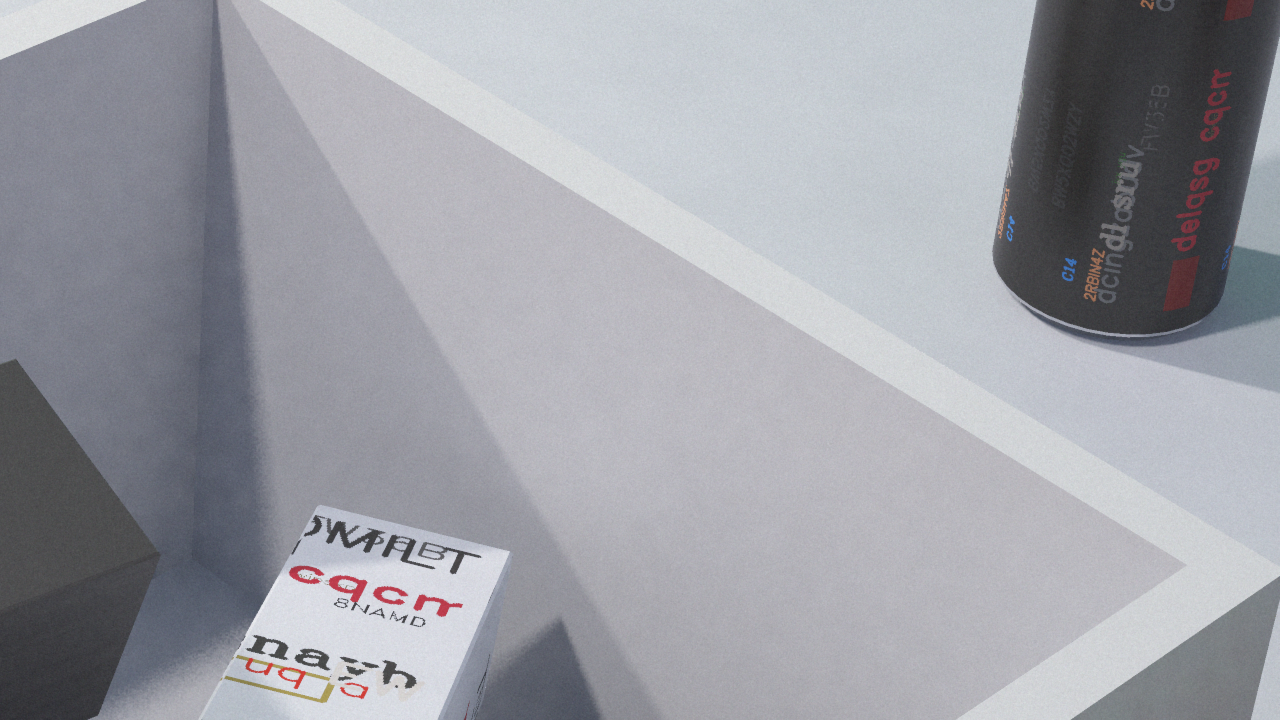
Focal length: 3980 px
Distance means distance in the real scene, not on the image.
how far apart point (x=62, y=6) and point (x=1029, y=607)
Answer in a sentence. The segment joining point (x=62, y=6) and point (x=1029, y=607) has a length of 25.4 cm.
Give me the range from the camera to point (x=1029, y=607). Tell me briefly. Point (x=1029, y=607) lies at roughly 77.9 cm from the camera.
Check: point (x=685, y=72) nearer than 80 cm to camera? No.
